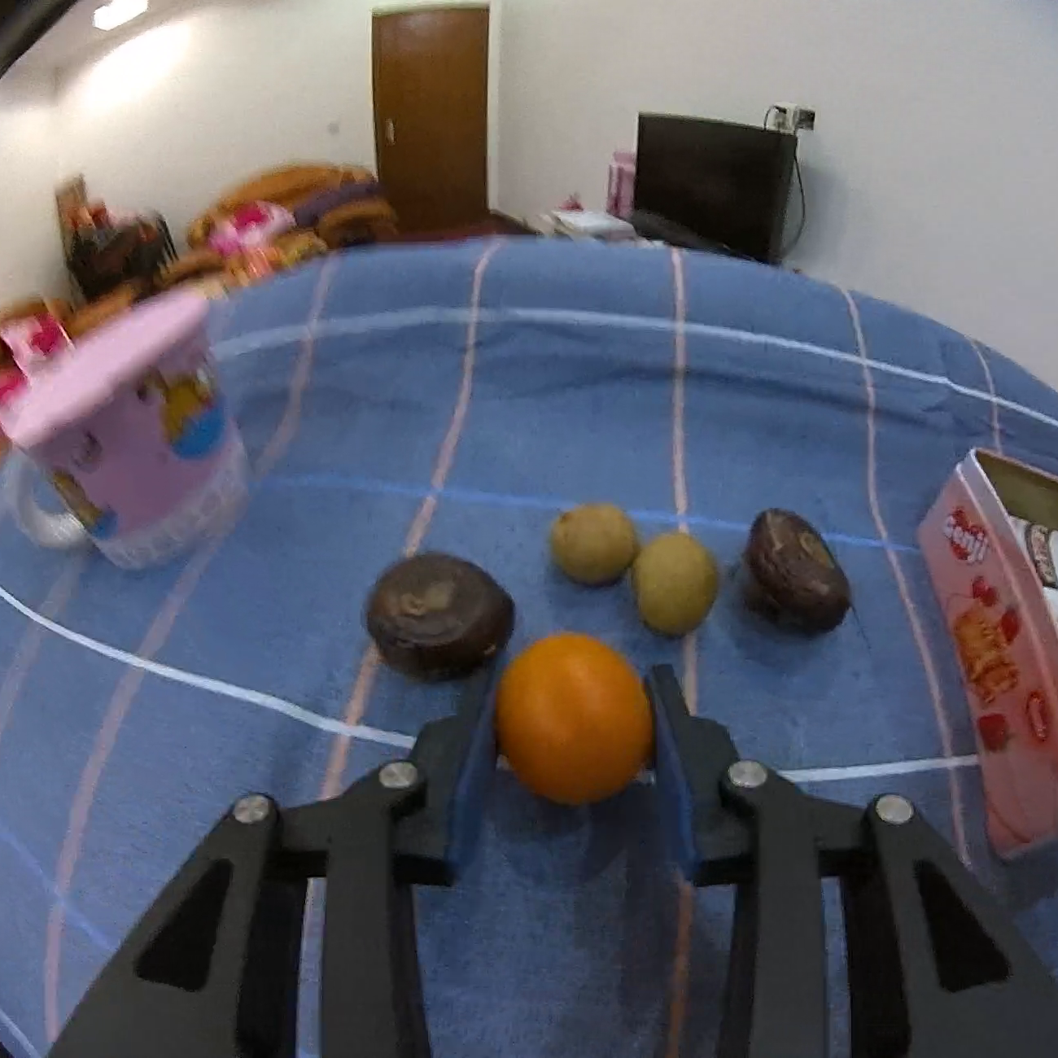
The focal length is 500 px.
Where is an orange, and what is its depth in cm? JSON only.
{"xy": [575, 729], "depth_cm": 9.6}
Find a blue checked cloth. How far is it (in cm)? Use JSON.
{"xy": [439, 398], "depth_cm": 20.4}
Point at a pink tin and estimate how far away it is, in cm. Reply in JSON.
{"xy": [982, 585], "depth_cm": 13.2}
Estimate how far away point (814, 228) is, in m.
1.11
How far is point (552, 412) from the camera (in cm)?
19.9
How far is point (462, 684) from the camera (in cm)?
13.0
